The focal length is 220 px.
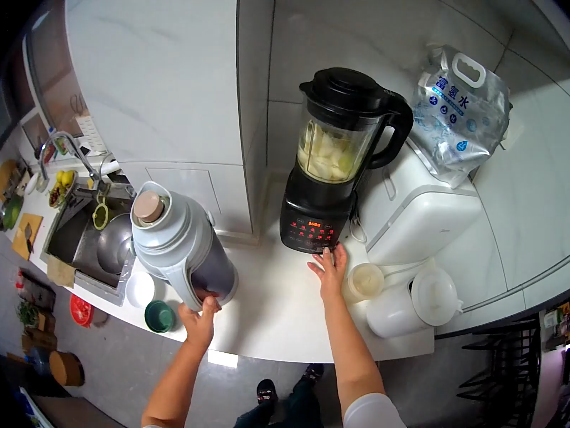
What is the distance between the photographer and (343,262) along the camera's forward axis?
0.571 meters

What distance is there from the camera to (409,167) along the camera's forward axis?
427mm

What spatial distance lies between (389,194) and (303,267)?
311mm

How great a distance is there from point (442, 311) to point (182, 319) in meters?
0.503

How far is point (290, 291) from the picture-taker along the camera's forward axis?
575 mm

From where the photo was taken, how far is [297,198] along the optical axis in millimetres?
534

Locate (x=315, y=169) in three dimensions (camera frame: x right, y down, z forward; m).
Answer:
(0.059, -0.088, 0.424)

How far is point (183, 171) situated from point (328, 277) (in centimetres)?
52.3

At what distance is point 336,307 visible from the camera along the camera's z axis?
464mm

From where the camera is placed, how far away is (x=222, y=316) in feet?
1.749

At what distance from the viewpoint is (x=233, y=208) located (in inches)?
22.10

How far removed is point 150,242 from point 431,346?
0.773 metres

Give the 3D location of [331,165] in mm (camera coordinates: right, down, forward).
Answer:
(91, -97, 421)

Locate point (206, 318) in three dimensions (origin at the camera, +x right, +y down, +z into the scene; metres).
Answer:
(-0.138, 0.175, 0.326)

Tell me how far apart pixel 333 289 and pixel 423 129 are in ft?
1.455

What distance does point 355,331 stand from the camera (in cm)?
39.5

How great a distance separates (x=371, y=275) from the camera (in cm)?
51.2
